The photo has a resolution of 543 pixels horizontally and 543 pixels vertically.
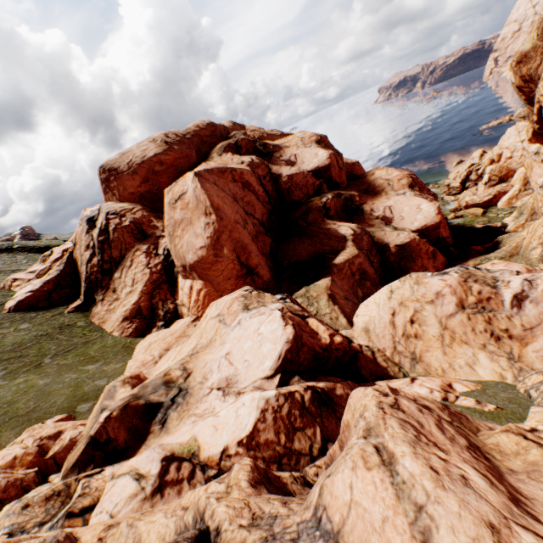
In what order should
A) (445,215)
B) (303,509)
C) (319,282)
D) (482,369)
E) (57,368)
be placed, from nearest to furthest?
(303,509)
(482,369)
(319,282)
(57,368)
(445,215)

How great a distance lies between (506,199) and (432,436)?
58.3 meters

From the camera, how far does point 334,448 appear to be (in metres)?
5.63

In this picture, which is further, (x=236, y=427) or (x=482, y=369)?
(x=482, y=369)

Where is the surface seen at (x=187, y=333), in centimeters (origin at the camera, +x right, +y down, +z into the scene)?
(-723, 534, 2327)

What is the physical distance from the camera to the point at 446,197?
183 feet

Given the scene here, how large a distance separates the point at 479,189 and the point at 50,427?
6661 centimetres

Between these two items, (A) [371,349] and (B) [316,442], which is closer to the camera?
(B) [316,442]

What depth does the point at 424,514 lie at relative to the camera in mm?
2334

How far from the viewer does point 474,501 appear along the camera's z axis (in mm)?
2363

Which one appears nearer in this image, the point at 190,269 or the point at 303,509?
the point at 303,509

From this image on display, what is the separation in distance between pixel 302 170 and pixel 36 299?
36.1m

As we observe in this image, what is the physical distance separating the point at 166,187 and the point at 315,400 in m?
33.0

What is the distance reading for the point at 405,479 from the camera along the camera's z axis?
2656 millimetres

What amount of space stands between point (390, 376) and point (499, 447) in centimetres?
1110

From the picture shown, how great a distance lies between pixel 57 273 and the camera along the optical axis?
34.4 meters

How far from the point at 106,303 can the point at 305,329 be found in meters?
25.8

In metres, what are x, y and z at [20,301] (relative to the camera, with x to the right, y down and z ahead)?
(-29.33, 3.52, 31.77)

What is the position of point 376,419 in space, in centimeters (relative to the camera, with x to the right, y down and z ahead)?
(133, 188, 345)

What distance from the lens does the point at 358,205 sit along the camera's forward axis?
114ft

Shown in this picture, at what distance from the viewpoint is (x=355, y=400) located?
190 inches

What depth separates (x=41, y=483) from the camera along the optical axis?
11.0 m

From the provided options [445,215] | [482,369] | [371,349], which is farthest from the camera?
[445,215]
